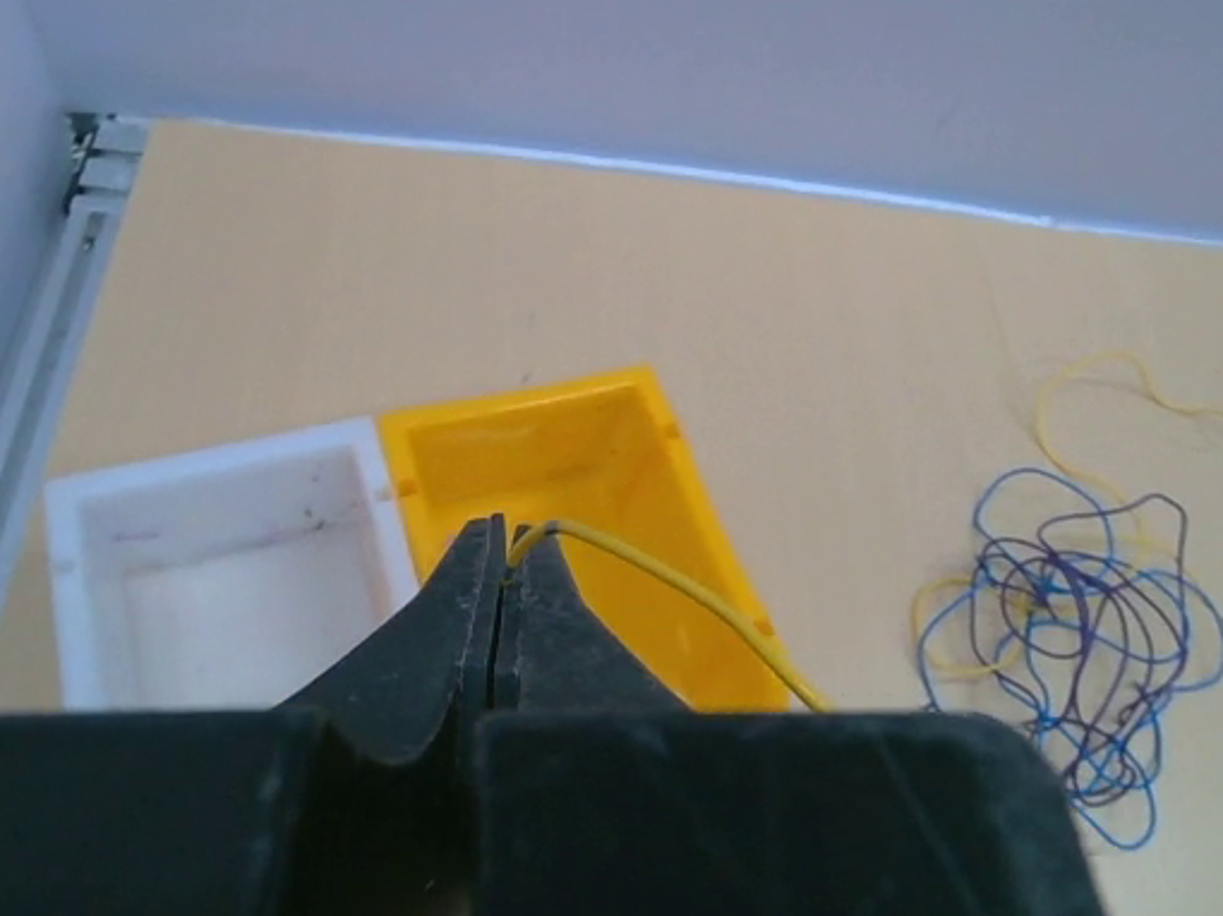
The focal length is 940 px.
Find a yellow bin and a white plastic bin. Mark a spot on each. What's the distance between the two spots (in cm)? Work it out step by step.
Yellow bin: pixel (593, 449), depth ≈ 43.5 cm
White plastic bin: pixel (219, 574), depth ≈ 40.3 cm
Offset across the image ≈ 17.1 cm
Depth offset = 43.5 − 40.3 = 3.2 cm
Total distance = √(offset across the image² + depth offset²) = √(17.1² + 3.2²) = 17.4 cm
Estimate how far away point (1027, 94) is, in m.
0.532
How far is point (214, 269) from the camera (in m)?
0.487
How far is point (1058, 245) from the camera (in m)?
0.596
